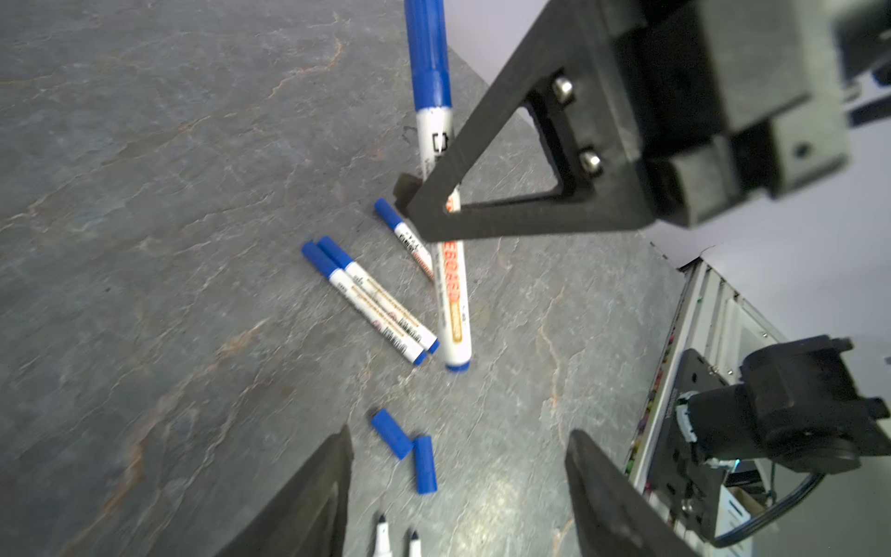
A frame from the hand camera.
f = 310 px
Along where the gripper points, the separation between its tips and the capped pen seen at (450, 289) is five centimetres.
